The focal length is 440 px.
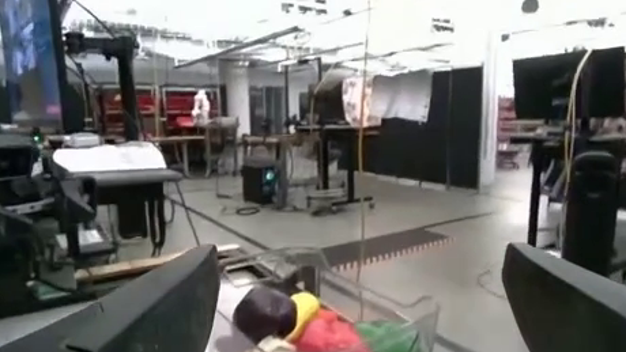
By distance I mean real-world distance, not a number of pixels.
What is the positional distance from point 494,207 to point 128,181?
15.180 feet

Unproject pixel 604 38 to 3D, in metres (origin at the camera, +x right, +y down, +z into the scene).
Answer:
(3.272, -1.541, 4.921)

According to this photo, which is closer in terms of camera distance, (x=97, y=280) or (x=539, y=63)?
(x=97, y=280)

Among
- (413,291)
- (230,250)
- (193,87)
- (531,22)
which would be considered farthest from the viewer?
(193,87)

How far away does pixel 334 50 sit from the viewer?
19.486 ft

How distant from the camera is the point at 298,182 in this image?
17.779 feet

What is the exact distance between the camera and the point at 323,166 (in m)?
5.152

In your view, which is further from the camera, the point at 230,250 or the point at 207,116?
the point at 207,116

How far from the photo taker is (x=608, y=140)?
8.146 feet

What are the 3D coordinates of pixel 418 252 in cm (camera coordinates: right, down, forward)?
(84.1, 60.9, 350.7)

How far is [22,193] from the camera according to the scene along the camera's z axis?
53.7cm

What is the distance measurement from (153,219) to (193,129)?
4764 millimetres

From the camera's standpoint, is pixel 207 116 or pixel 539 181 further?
pixel 207 116

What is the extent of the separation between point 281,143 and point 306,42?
5.548 feet

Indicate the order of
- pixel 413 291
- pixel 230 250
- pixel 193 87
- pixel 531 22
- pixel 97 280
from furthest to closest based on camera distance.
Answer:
pixel 193 87, pixel 531 22, pixel 413 291, pixel 230 250, pixel 97 280

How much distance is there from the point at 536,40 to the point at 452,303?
409.1 cm

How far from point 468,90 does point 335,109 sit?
1.884 metres

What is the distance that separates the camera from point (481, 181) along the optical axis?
5721 millimetres

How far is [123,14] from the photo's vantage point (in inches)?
205.97

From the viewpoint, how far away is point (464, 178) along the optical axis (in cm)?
579.0

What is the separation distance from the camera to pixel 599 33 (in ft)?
16.188

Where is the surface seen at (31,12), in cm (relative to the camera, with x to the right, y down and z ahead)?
(-62.8, -36.4, 100.1)

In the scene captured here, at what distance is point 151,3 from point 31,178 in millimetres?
5360
